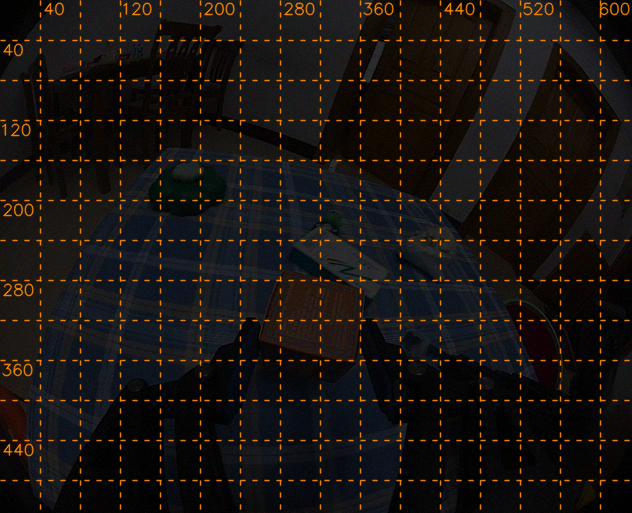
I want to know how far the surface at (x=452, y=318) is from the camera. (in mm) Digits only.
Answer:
246
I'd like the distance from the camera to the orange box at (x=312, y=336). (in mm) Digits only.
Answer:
110
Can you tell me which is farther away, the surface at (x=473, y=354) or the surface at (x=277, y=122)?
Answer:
surface at (x=277, y=122)
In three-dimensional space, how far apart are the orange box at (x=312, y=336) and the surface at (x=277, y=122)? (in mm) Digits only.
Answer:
2104
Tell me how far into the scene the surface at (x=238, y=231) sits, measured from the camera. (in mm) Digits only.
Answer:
245
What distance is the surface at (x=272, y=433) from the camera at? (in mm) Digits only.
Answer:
125
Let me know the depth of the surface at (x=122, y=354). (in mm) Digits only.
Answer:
122
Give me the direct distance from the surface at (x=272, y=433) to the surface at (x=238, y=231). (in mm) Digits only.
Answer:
192
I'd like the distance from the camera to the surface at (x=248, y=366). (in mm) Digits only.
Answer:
92
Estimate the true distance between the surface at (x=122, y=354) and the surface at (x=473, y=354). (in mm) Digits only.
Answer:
328
